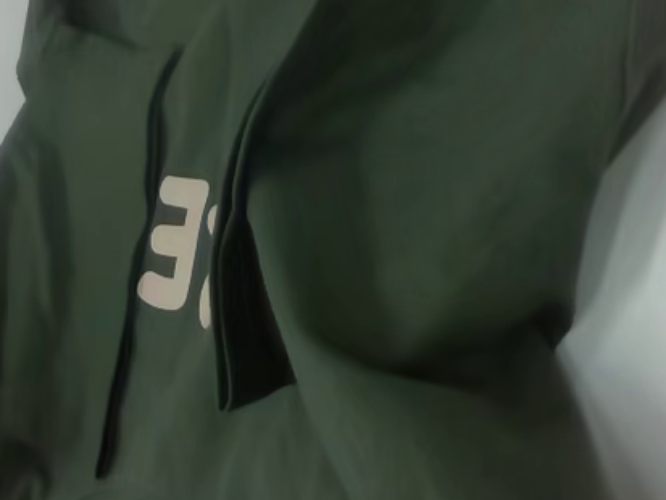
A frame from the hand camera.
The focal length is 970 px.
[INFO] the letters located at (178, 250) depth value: 15.1 inches
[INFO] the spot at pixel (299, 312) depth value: 10.0 inches
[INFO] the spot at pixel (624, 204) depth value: 9.5 inches
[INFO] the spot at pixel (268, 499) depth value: 12.1 inches
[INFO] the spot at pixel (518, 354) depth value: 10.0 inches
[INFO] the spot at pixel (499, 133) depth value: 10.2 inches
